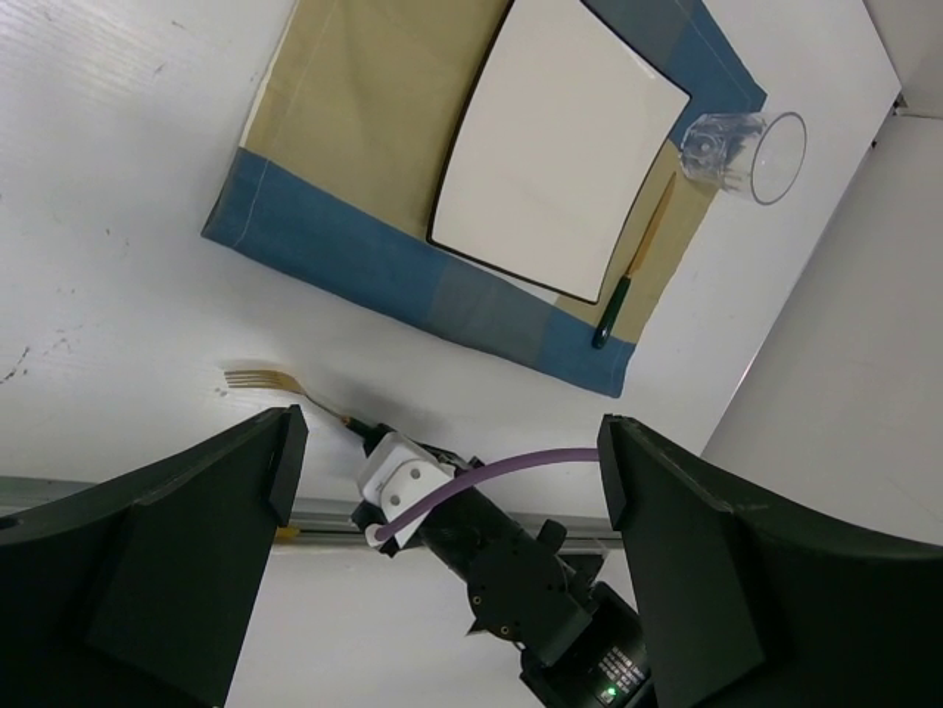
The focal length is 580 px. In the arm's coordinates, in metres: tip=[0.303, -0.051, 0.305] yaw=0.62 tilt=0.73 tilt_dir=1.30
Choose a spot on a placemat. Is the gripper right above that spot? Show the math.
Placemat: pixel (326, 199)
Going straight down, the gripper lands at: (205, 220)
Gap right in the image ≈ 0.080 m
Gap up in the image ≈ 0.005 m
Image right, in the arm's axes = (cos(yaw), sin(yaw)) = (cos(0.62), sin(0.62)) = (0.814, 0.581)
Image up, in the arm's axes = (-sin(yaw), cos(yaw)) = (-0.581, 0.814)
Move = gap right × image right + gap up × image up = 0.080 × (0.814, 0.581) + 0.005 × (-0.581, 0.814) = (0.062, 0.051) m
New position = tip + move = (0.303, -0.051) + (0.062, 0.051) = (0.365, 0.000) m
Length of the move = √(0.062² + 0.051²) = 0.080 m
Lined up (within 0.02 m)? 0.080 ≥ 0.02, so no
